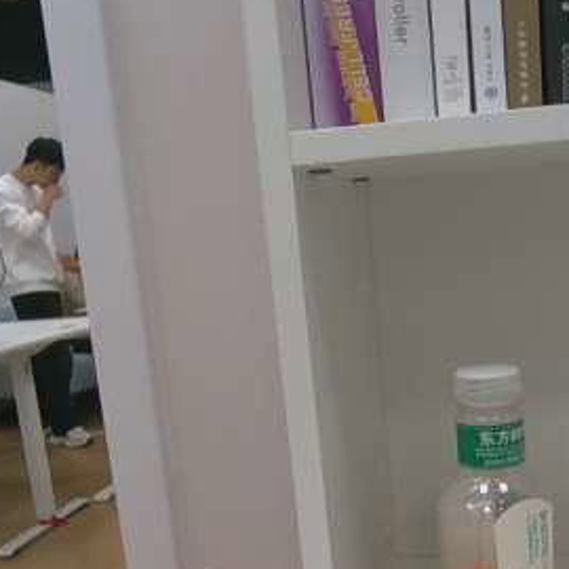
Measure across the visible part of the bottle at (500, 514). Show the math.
Physical span ≈ 6.6 cm
Edges: (438, 517), (548, 512)
Span in the image = √((548 - 438)² + (517 - 512)²) = 110 px
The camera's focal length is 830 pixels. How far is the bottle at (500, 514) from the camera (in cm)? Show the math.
Depth = focal length × physical span / span in the image = 830 × 6.6 / 110 = 49.8 cm
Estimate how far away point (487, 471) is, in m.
0.489
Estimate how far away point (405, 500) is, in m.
0.732
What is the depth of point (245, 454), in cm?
75.9
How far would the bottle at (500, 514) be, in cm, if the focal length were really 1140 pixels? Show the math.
Depth = focal length × physical span / span in the image = 1140 × 6.6 / 110 = 68.4 cm
